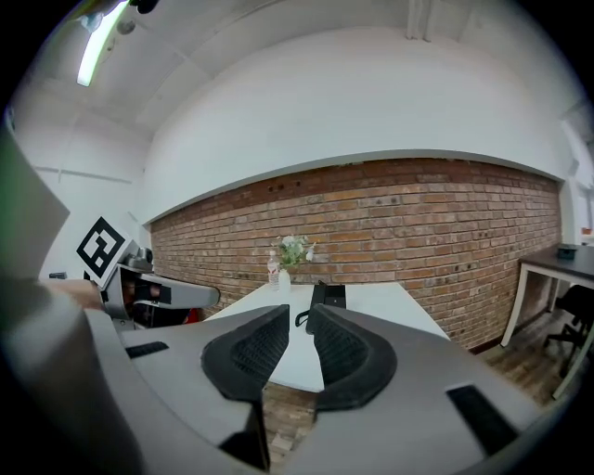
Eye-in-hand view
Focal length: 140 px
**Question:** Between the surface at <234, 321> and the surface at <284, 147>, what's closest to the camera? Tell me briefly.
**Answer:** Going with the surface at <234, 321>.

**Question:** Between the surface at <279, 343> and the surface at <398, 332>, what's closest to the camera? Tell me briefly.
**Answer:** Going with the surface at <398, 332>.

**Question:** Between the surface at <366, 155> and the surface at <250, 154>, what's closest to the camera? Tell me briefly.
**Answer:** Going with the surface at <366, 155>.

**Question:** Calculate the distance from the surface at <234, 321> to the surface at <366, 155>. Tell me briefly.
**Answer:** About 31.9 inches apart.

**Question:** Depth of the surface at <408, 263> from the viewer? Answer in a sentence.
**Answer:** The surface at <408, 263> sits about 25.5 inches away.

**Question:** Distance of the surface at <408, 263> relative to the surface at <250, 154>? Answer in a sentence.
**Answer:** My estimate is 45.0 inches.

